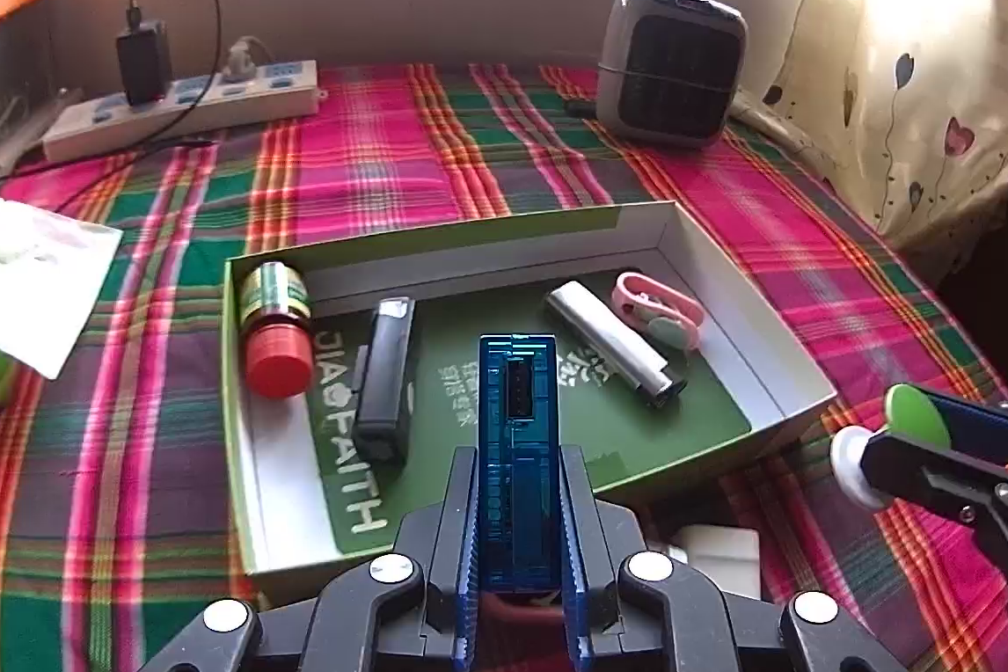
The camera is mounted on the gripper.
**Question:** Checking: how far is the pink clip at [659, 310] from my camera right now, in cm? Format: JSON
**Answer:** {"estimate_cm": 25.7}

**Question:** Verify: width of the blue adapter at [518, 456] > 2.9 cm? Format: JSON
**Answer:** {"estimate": false}

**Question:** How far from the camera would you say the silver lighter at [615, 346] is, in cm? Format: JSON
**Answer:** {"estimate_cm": 24.6}

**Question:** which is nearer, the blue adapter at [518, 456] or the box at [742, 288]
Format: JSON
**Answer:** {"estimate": "blue adapter"}

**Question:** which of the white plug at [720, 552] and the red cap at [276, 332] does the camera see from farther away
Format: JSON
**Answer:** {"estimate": "red cap"}

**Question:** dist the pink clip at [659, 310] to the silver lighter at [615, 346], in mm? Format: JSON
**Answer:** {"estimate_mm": 31}

